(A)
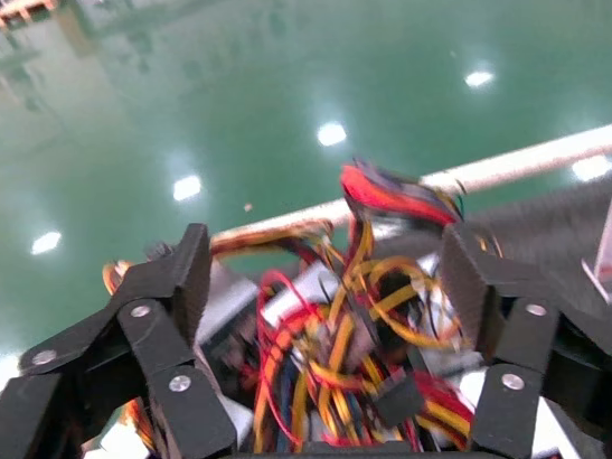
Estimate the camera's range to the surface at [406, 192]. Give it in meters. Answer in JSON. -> {"estimate_m": 0.28}
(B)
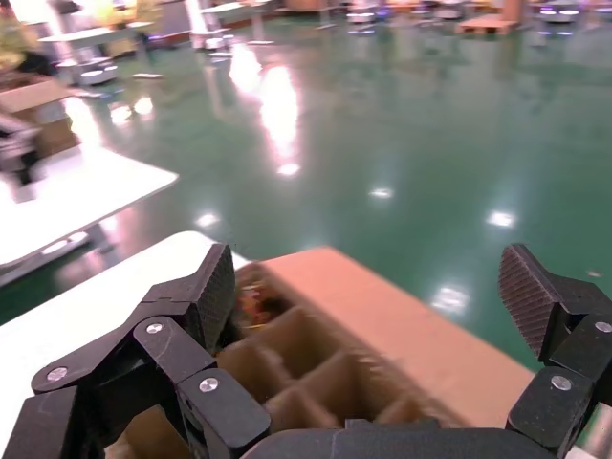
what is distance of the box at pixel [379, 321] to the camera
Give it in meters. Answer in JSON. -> {"estimate_m": 0.51}
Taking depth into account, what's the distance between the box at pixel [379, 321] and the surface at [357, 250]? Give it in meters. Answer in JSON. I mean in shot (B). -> {"estimate_m": 1.56}
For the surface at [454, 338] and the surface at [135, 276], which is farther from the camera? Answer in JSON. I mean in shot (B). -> {"estimate": "surface at [135, 276]"}
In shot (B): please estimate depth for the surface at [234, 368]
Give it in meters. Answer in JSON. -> {"estimate_m": 0.50}
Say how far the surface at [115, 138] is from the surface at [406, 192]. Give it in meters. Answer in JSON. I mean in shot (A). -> {"estimate_m": 2.78}
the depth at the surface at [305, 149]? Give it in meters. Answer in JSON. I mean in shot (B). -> {"estimate_m": 3.07}
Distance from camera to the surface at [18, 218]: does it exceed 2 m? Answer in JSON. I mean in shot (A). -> {"estimate": true}
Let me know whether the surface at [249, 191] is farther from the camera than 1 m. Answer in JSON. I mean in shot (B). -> {"estimate": true}
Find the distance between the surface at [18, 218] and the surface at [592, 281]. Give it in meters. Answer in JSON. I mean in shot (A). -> {"estimate_m": 2.57}
